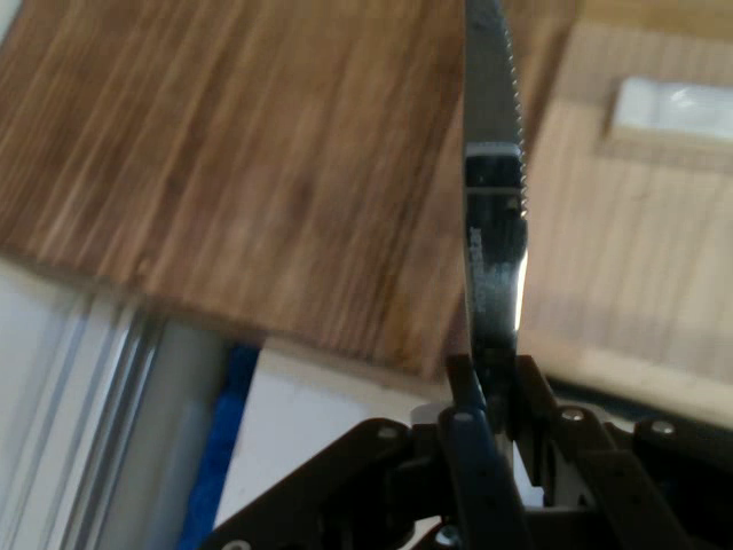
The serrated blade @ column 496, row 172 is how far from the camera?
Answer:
Somewhere near 16.2 cm.
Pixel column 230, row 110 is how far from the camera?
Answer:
Somewhere near 45.9 cm.
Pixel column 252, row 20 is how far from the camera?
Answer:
Somewhere near 47.9 cm.
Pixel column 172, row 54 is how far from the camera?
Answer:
Somewhere near 48.5 cm.
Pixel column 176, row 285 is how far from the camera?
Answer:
Somewhere near 43.0 cm.
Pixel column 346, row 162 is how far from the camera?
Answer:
Somewhere near 42.9 cm.
